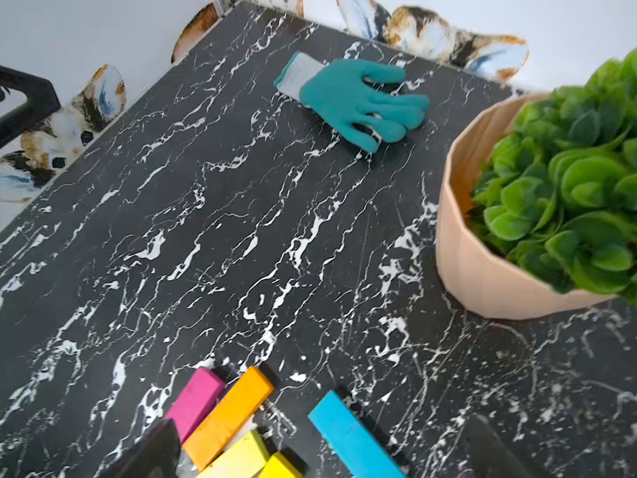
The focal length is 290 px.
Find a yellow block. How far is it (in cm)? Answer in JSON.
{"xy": [237, 465], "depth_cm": 24.7}
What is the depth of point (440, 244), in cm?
22.8
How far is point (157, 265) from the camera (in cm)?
34.8
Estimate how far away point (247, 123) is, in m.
0.41
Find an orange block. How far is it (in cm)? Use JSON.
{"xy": [251, 389], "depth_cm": 26.7}
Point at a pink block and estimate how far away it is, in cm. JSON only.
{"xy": [196, 400], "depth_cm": 27.2}
